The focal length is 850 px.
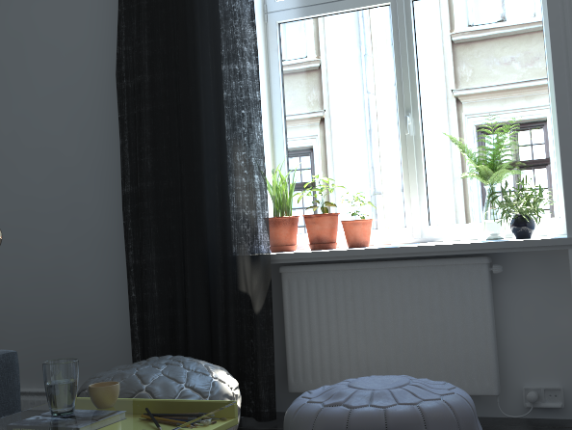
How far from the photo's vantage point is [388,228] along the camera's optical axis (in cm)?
433

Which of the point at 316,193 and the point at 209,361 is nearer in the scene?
the point at 209,361

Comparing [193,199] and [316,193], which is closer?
[193,199]

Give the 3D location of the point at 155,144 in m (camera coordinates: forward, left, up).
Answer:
(4.18, 0.64, 0.35)

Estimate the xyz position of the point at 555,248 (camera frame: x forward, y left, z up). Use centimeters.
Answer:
(350, -112, -14)

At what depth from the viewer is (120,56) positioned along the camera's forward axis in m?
4.29

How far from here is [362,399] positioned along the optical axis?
2508mm

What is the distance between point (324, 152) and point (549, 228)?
1.23 metres

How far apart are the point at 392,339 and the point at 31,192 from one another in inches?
85.4

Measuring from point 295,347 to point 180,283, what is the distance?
24.8 inches

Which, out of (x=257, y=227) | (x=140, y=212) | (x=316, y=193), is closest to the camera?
(x=257, y=227)

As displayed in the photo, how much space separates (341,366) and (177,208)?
3.56ft

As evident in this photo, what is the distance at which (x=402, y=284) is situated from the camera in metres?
3.83

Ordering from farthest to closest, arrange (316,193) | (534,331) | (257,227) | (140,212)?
(316,193), (140,212), (257,227), (534,331)

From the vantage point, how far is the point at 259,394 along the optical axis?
392 cm

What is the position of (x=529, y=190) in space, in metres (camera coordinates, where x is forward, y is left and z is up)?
(4.04, -1.17, 0.12)

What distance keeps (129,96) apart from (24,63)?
847 mm

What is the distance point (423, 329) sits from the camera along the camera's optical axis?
3.79 meters

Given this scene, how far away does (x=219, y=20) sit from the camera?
4053 mm

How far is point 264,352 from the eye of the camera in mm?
3923

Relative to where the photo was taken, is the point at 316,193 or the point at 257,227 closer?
the point at 257,227

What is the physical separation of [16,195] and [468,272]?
8.32 feet

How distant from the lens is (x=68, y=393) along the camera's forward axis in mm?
2409
